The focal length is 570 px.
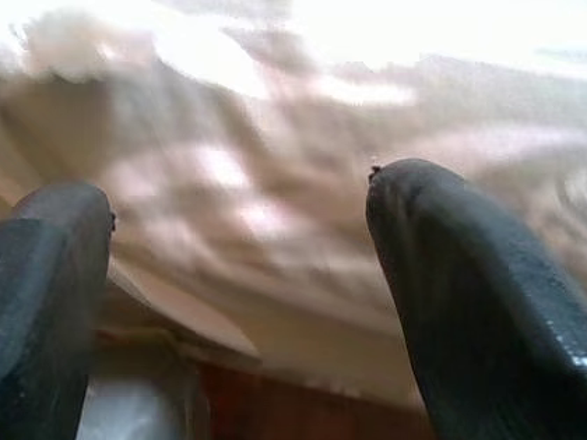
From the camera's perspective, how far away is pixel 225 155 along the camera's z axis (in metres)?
0.186

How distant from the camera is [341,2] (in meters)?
0.188

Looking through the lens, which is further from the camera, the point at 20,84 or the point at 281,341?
the point at 281,341

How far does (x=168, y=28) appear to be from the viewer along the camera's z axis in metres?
0.181

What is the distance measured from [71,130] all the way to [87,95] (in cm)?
1.2

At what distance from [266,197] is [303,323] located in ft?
0.191

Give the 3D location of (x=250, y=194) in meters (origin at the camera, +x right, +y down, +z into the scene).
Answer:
(-0.015, -0.008, 0.190)

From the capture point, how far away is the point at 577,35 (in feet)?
0.629

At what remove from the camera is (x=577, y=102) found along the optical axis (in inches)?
7.35

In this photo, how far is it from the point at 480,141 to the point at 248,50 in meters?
0.078

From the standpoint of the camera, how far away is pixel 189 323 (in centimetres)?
23.0

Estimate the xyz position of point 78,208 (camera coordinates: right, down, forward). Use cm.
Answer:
(-3.1, -0.2, 7.8)

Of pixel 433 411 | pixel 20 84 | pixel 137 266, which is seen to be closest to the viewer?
pixel 433 411

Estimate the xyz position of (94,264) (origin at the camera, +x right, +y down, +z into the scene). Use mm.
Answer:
(-31, 7, 84)

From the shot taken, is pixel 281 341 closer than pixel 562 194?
No

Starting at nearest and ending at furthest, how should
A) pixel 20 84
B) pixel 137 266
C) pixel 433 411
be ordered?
pixel 433 411, pixel 20 84, pixel 137 266

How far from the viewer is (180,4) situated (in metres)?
0.182

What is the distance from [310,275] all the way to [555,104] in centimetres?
9.5

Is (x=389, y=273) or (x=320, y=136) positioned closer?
(x=389, y=273)

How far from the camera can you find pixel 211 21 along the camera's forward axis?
0.601 ft

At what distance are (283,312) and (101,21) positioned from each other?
0.120 meters

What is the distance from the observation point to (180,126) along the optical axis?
7.21 inches
